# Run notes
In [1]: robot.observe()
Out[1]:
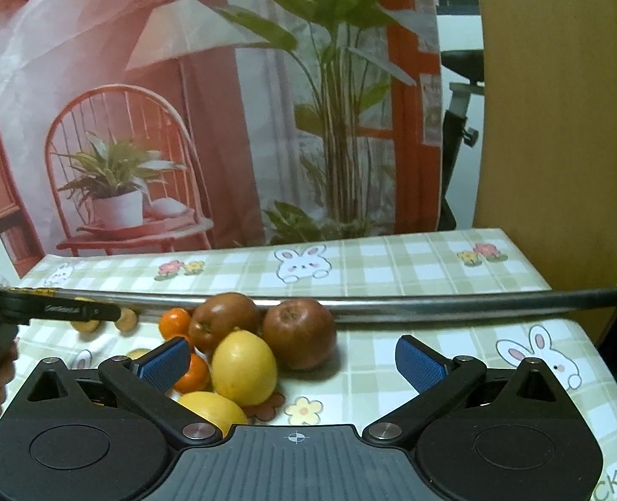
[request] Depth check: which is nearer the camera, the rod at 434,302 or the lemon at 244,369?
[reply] the lemon
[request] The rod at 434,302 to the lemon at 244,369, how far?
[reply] 19 cm
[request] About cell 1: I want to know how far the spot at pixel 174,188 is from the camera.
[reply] 63 cm
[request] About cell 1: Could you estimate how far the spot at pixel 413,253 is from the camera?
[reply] 43 cm
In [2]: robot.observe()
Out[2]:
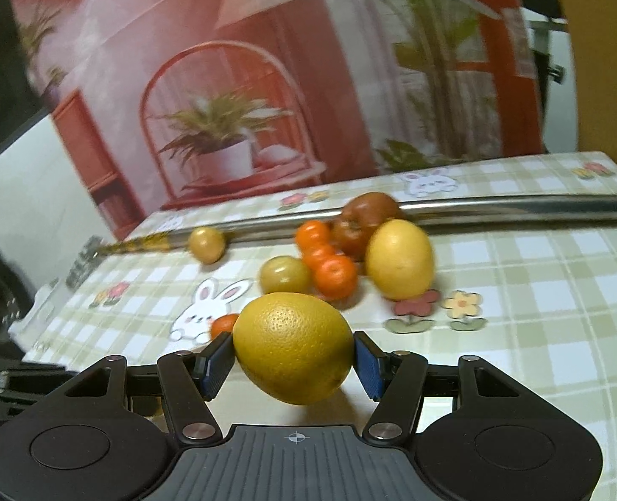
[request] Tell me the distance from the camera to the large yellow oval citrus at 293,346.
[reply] 12 cm
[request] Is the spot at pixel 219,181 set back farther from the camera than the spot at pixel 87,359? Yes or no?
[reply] yes
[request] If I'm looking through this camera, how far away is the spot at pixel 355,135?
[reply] 63 cm
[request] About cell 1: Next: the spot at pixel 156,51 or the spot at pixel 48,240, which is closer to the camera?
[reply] the spot at pixel 156,51
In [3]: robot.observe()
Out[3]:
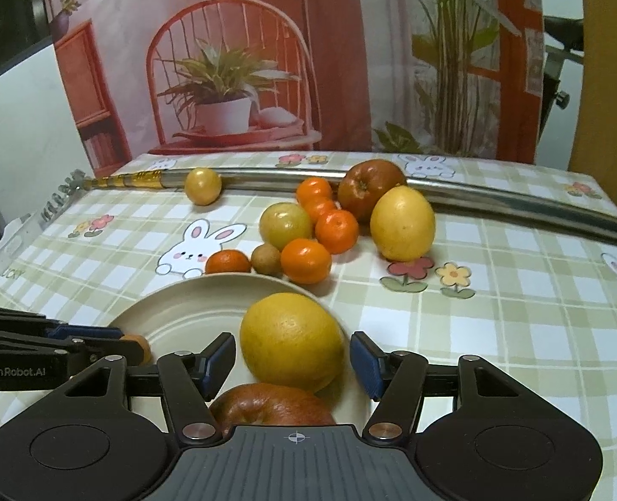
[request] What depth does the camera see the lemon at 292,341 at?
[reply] 12 cm
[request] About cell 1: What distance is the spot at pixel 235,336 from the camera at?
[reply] 25 cm
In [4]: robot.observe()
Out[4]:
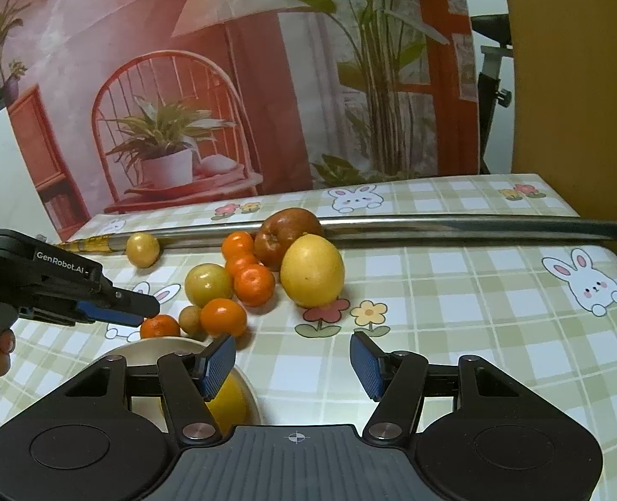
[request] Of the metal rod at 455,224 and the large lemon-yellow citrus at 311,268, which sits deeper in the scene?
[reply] the metal rod
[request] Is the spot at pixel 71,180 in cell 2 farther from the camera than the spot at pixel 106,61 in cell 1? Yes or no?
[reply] yes
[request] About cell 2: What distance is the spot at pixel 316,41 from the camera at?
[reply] 52 cm
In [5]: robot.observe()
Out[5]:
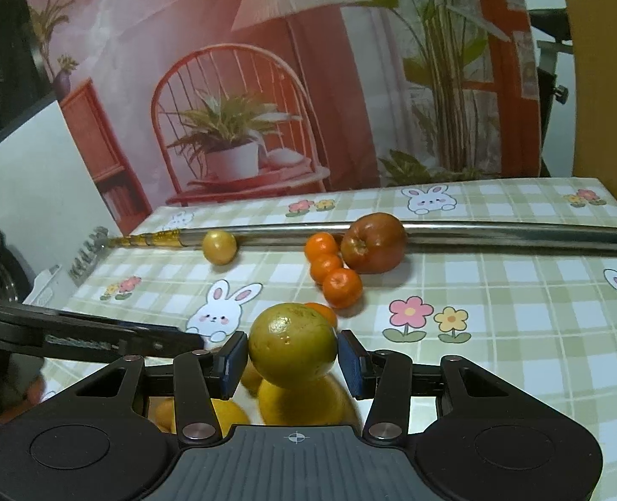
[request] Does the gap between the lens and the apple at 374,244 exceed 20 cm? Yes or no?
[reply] yes
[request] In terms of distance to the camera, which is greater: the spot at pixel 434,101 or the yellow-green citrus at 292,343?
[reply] the spot at pixel 434,101
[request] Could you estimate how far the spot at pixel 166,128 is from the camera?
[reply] 71 cm
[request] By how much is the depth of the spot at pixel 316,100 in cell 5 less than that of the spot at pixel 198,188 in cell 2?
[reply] 16 cm
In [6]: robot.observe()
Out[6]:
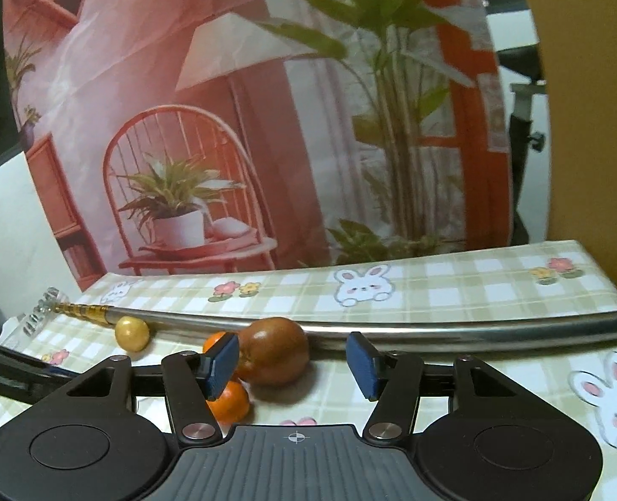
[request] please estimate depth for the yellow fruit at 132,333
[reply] 34 cm
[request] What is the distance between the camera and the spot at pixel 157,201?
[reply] 68 cm
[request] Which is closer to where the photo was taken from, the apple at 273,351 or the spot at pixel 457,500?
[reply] the spot at pixel 457,500
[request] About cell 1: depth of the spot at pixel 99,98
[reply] 50 cm
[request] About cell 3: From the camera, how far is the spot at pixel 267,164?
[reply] 47 cm
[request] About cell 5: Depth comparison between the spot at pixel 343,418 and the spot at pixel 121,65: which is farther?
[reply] the spot at pixel 121,65
